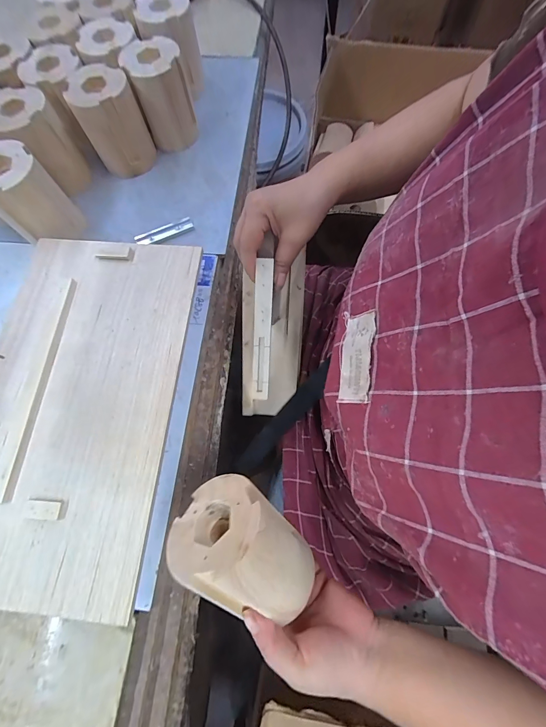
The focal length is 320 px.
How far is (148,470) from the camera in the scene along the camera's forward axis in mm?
310

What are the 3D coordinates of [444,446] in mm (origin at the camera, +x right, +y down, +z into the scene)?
(85, 41, 157)

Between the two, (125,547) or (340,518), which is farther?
(340,518)

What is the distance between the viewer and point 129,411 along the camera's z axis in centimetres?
33.0

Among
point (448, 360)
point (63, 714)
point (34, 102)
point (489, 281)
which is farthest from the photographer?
point (34, 102)

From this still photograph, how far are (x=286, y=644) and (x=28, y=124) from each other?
59.8 centimetres

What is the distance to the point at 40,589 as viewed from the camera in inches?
11.04

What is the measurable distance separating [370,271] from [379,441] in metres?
0.12

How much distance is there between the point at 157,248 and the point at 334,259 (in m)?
0.40

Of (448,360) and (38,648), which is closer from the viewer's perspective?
(448,360)

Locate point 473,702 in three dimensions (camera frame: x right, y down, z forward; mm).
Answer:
(127, 214, 200)

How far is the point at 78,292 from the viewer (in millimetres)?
374

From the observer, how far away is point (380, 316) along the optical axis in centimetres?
21.5

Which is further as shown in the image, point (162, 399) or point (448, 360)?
point (162, 399)

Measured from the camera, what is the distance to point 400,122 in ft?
1.01

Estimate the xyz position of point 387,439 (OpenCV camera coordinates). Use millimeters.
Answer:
(67, 45, 186)

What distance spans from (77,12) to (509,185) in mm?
643

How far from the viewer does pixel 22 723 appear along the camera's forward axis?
0.27 metres

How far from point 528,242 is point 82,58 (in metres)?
0.60

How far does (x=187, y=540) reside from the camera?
232 millimetres

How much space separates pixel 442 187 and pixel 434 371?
0.11 m

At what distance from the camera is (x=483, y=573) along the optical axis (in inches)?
5.62

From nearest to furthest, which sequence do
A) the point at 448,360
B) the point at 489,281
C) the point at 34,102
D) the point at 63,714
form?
1. the point at 489,281
2. the point at 448,360
3. the point at 63,714
4. the point at 34,102
